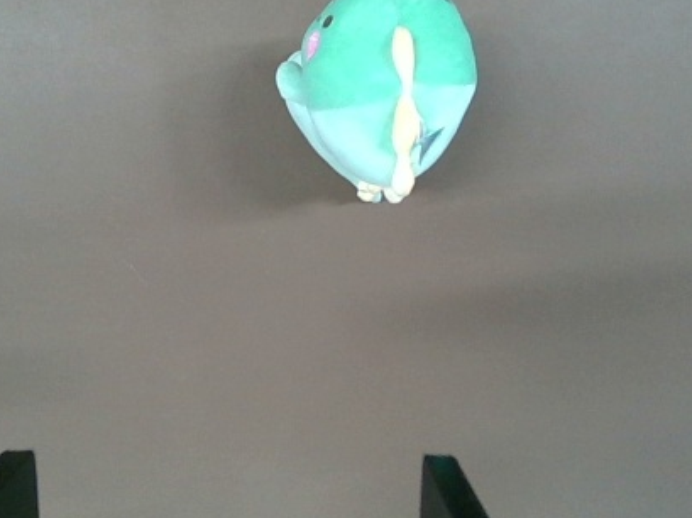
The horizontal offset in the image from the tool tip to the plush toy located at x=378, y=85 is 6.8 cm right.
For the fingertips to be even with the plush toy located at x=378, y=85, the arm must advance 21.3 cm.
